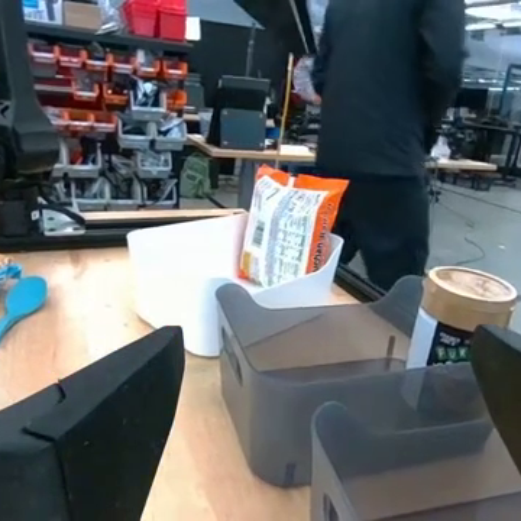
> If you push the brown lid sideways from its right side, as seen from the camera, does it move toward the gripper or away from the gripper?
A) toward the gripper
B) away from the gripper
A
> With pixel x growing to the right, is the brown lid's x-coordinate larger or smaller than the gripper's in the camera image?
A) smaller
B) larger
B
